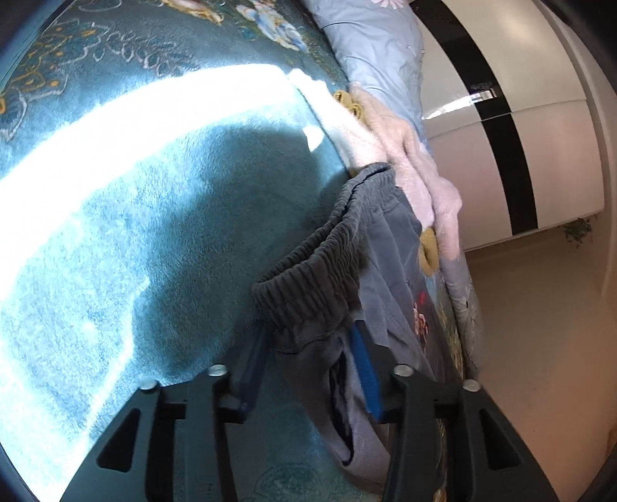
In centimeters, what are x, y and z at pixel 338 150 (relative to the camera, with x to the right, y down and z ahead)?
(4.3, -15.5, 27.8)

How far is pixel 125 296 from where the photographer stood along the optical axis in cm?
8.9

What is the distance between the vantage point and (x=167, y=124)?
0.369 feet

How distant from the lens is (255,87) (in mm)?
185

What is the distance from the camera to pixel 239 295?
137 mm

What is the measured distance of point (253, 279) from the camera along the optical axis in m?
0.146

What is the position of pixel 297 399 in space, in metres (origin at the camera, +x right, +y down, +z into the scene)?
(-0.005, 0.083, 0.144)

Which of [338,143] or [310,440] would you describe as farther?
[338,143]

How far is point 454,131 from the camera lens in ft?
3.935

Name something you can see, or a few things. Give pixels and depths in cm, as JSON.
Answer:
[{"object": "teal floral blanket", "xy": [115, 231], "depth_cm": 8.8}]

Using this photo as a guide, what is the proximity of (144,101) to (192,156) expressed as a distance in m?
0.055

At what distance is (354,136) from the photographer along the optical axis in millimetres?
259

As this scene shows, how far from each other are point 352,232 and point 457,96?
1.706m

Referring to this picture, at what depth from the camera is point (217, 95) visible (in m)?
0.147

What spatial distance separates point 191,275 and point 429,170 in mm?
462

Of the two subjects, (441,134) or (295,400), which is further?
(441,134)

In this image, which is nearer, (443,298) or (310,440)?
(310,440)

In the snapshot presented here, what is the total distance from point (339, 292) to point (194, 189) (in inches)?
4.09
